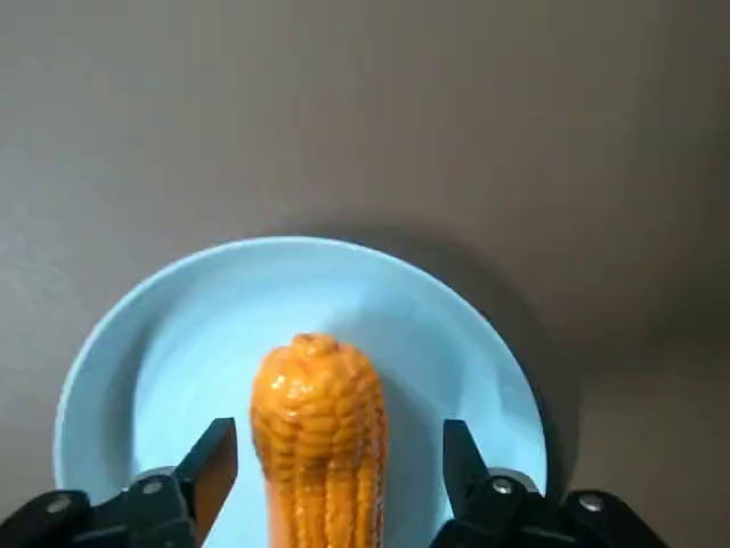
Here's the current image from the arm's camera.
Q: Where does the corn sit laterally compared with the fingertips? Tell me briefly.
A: About 0.6 cm left.
